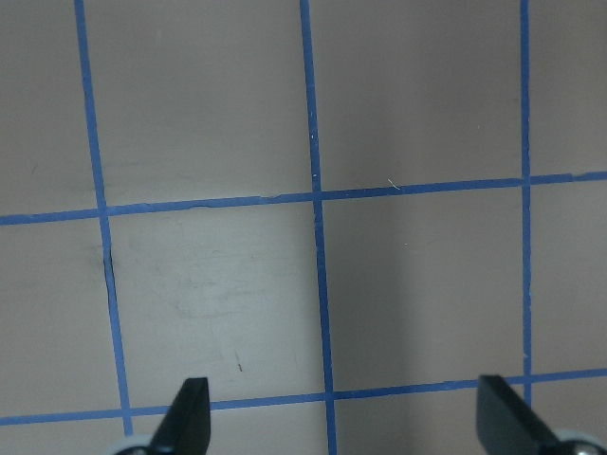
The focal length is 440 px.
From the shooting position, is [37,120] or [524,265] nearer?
[37,120]

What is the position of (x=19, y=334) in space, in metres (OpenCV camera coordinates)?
(-0.333, 0.124, 0.504)

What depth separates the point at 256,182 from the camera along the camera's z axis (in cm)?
49.5

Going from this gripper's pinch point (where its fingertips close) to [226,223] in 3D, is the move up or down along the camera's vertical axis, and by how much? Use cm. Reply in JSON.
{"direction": "up", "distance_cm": 6.2}

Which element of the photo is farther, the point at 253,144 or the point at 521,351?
the point at 521,351

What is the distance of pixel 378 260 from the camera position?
0.51 m

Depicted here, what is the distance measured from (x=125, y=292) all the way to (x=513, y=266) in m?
0.45

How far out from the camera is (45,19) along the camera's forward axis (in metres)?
0.47

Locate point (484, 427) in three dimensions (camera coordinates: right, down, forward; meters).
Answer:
(0.056, 0.064, 0.140)

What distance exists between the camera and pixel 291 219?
1.645 feet

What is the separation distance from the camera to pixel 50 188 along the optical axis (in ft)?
1.60

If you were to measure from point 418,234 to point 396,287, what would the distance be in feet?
0.22

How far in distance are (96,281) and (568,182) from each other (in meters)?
0.56

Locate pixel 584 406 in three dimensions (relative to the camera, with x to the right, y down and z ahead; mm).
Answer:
(342, 222, 538)

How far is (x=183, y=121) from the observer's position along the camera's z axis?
0.48 m

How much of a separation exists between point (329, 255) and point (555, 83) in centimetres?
32.1

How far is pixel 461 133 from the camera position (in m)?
0.50

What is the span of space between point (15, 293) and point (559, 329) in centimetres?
63.8

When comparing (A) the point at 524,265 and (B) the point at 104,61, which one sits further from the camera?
(A) the point at 524,265

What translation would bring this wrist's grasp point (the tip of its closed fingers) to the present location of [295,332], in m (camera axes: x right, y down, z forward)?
(-0.026, 0.066, 0.355)

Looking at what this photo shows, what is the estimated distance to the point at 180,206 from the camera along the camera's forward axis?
49.5 cm

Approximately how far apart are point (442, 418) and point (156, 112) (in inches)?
19.36

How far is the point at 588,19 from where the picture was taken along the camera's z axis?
1.603ft

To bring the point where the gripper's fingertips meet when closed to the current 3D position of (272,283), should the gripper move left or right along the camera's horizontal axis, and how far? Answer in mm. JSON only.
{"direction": "left", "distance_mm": 53}

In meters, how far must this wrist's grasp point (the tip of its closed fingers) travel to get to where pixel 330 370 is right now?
0.38
